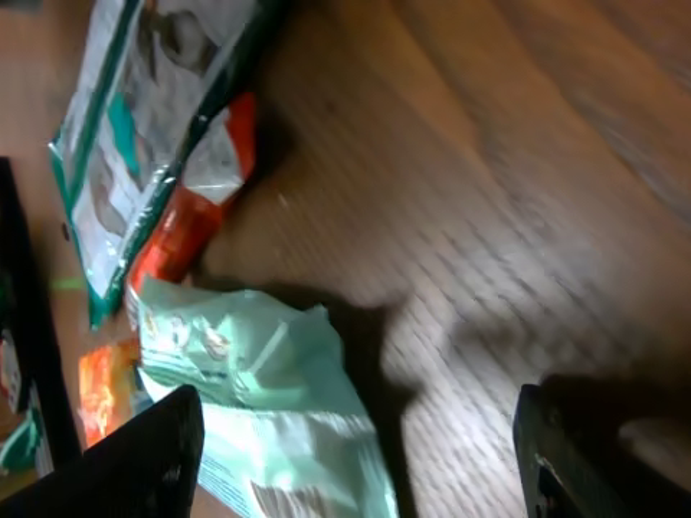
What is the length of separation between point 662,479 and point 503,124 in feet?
0.228

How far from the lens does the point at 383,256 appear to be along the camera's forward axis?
0.411 feet

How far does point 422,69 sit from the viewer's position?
112 mm

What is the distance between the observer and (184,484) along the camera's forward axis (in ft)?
0.311

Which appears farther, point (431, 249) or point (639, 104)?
point (431, 249)

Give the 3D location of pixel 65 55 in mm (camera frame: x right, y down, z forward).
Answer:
(-208, -151, 348)

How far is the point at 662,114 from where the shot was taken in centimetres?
7.7

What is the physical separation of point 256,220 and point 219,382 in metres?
0.058

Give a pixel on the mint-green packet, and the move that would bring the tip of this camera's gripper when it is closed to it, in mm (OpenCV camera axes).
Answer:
(259, 389), offset (-24, -1, 26)

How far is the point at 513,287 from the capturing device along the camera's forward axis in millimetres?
98

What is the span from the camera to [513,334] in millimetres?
99

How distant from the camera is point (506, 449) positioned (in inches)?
4.01

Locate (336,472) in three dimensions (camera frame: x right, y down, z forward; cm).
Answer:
(-0.2, 5.4, 11.8)

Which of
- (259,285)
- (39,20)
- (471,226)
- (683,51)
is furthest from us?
(39,20)

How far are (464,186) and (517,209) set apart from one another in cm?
1.4

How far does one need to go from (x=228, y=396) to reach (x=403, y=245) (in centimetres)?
6.7

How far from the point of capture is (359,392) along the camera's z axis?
0.135 metres

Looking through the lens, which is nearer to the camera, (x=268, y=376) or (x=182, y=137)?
(x=268, y=376)
